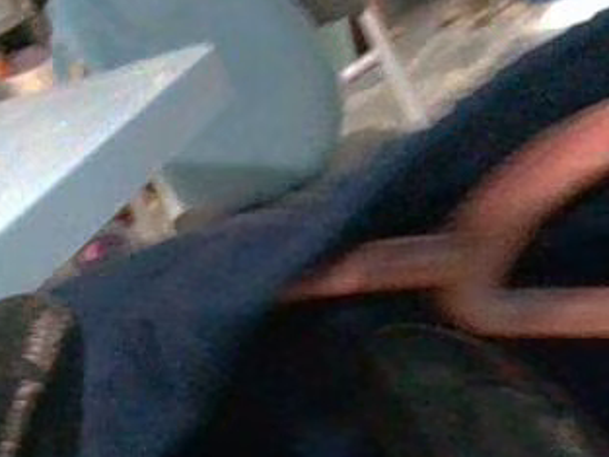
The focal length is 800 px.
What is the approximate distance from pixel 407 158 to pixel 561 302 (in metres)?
0.026

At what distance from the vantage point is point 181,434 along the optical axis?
0.110m

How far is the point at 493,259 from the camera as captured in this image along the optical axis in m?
0.102

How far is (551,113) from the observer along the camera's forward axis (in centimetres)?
10.5

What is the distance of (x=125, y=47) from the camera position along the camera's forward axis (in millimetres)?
1071

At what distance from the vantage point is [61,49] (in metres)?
1.096

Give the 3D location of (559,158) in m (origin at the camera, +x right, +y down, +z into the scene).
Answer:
(0.029, -0.008, 0.098)

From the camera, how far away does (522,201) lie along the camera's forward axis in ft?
0.328

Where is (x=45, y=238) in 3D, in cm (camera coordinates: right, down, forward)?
(-15.3, 0.5, 45.1)

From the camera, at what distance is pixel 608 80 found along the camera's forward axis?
0.104 metres

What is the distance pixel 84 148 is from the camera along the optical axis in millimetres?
499

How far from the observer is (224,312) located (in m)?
0.105

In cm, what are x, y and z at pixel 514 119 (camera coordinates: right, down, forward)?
(2.6, -1.3, 10.5)

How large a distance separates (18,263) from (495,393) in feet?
1.306
